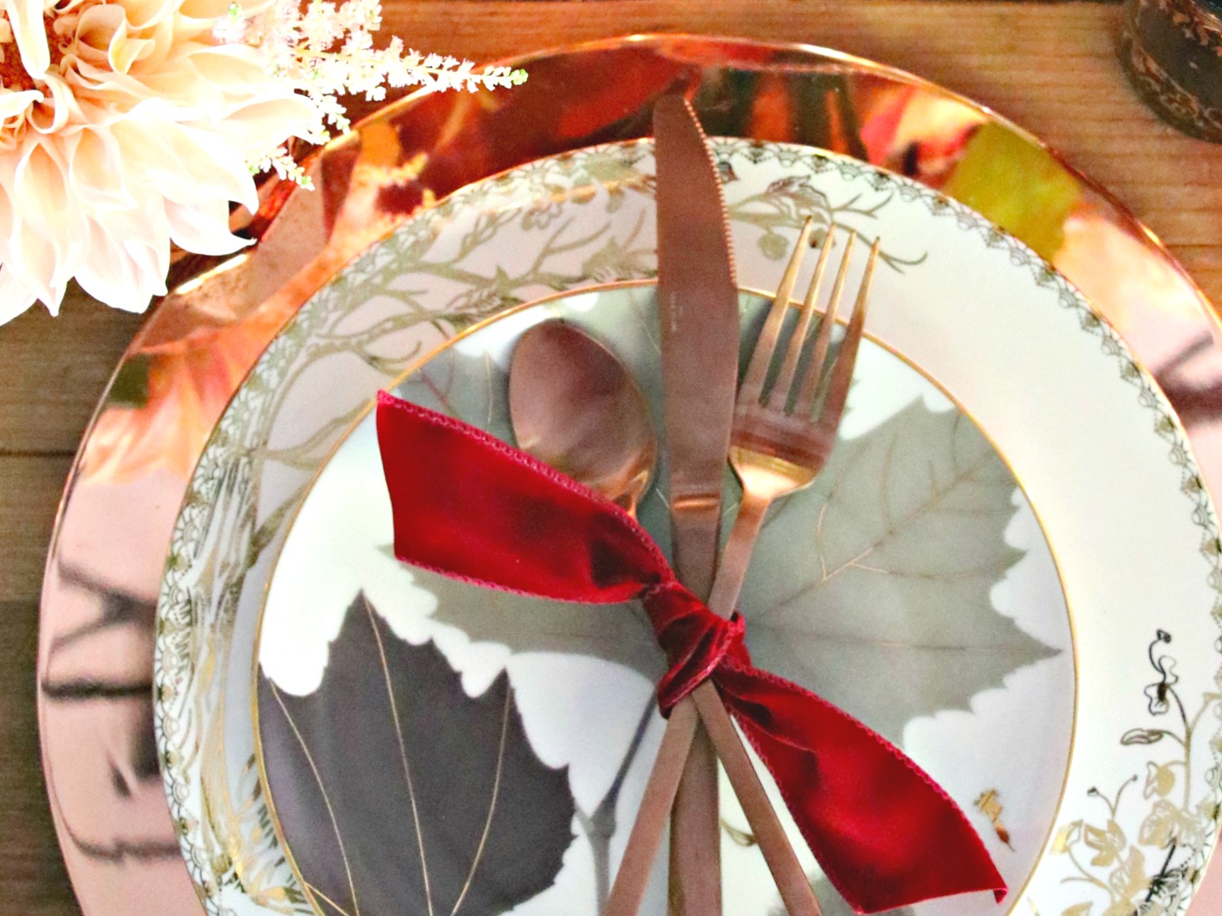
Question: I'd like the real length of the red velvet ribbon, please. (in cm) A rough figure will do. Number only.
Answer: 19

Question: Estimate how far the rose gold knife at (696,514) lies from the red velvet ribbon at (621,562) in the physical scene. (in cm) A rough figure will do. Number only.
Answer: 3

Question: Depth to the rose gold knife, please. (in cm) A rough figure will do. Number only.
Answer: 70

